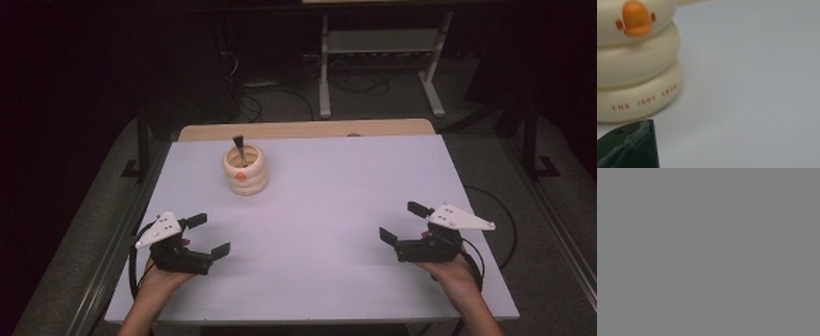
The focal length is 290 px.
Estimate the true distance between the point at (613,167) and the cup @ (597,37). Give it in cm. Around 15.2 cm.
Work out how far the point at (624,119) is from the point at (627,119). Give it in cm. Around 0.2 cm.
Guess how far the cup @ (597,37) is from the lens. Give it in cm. Around 20.6 cm.
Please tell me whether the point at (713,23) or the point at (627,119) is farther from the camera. The point at (713,23).
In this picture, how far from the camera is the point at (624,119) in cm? Around 25.1 cm.
